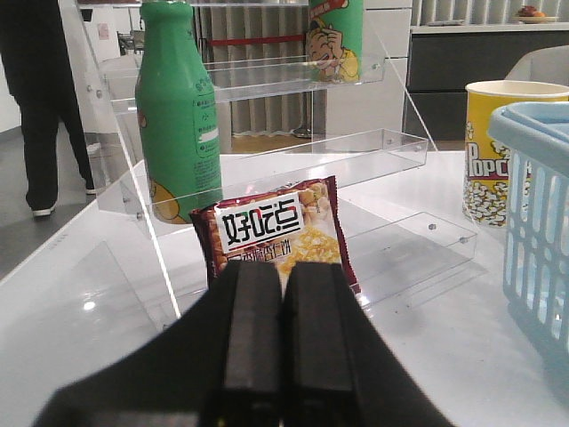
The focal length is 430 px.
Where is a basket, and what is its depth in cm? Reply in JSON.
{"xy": [532, 128], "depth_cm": 32.6}
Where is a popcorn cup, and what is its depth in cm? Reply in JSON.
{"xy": [486, 155], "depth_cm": 56.9}
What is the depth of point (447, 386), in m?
0.338
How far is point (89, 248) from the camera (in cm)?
58.1
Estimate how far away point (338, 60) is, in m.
0.525
